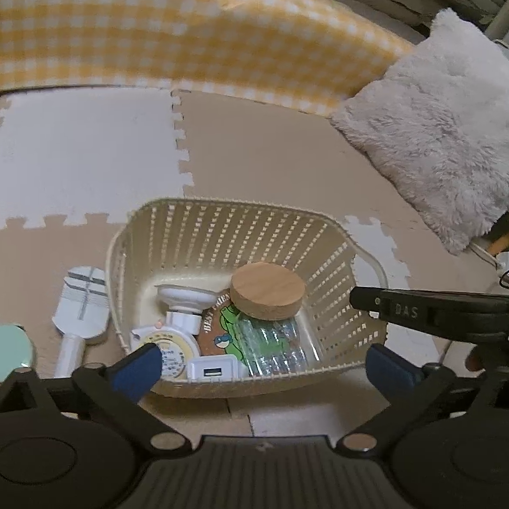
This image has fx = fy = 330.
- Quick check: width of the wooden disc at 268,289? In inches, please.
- 2.6 in
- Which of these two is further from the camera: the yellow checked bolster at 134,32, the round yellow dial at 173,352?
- the yellow checked bolster
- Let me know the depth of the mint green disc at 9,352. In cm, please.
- 19.7 cm
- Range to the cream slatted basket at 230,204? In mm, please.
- 252 mm
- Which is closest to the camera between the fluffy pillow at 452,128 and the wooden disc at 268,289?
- the wooden disc
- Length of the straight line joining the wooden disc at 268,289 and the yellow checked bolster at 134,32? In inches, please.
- 16.6 in
